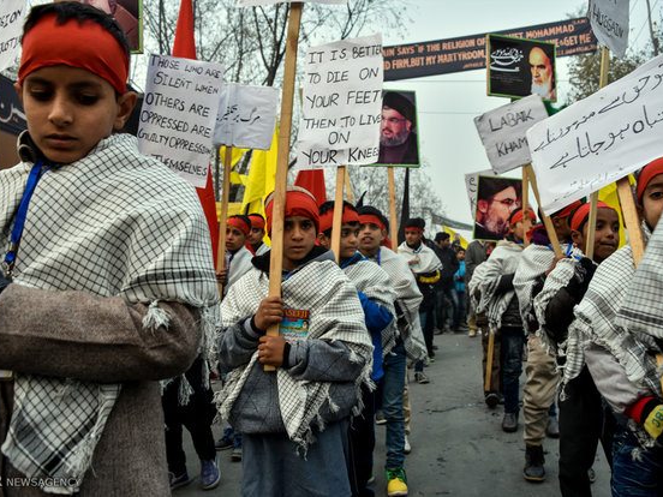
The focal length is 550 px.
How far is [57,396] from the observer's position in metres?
1.12

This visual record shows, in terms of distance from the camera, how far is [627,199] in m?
2.24

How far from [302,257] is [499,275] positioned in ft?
10.9

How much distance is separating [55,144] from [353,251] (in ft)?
10.0

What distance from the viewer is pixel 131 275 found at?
1204mm

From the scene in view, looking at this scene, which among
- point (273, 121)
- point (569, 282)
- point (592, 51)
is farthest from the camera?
point (592, 51)

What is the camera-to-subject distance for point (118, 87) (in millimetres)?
1362

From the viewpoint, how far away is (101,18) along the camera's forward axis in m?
1.32

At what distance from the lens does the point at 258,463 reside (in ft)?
8.61

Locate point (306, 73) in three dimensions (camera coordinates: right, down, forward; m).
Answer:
(-0.17, -1.19, 3.73)

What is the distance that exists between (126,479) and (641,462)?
2.02 meters

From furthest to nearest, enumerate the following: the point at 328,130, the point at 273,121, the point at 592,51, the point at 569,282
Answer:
the point at 592,51 > the point at 273,121 > the point at 328,130 > the point at 569,282

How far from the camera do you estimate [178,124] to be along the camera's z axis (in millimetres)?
4137

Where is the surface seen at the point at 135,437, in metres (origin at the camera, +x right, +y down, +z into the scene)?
(-0.44, 0.42, 1.22)

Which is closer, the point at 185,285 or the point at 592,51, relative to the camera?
the point at 185,285

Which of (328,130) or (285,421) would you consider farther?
(328,130)

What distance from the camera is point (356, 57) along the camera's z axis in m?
3.64

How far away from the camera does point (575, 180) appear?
255cm

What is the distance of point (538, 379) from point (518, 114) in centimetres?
242

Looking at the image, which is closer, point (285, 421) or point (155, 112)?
point (285, 421)

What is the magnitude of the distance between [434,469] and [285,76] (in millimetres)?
3474

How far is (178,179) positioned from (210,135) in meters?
2.97

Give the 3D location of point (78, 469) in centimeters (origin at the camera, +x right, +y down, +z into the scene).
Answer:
(-52, 45, 111)
